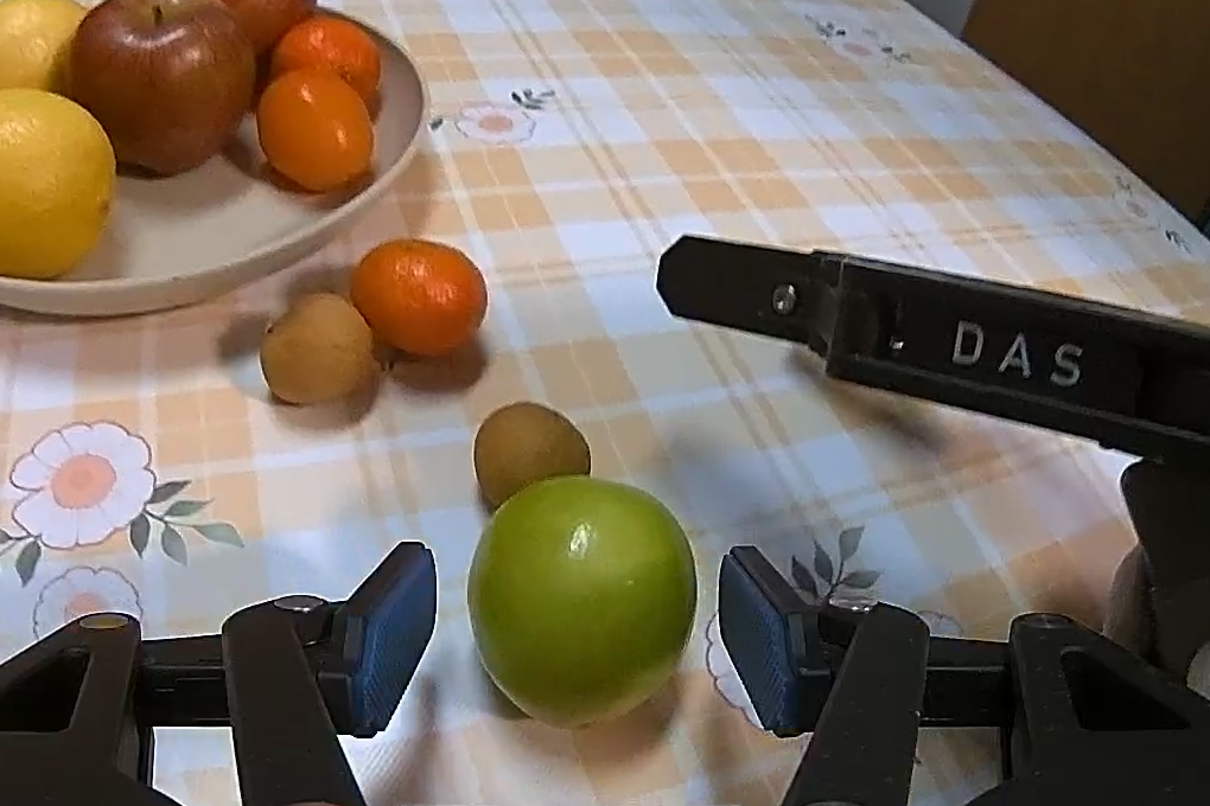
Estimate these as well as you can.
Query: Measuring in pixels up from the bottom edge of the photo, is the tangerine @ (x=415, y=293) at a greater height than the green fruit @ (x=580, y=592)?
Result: yes
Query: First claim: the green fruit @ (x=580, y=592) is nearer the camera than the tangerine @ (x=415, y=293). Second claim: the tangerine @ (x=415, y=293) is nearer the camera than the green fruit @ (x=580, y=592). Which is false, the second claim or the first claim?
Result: the second claim
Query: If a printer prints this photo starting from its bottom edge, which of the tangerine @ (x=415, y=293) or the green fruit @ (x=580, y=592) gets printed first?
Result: the green fruit
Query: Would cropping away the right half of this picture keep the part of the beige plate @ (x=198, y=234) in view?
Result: yes
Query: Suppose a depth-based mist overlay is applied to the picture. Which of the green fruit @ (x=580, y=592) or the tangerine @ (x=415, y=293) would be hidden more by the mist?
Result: the tangerine
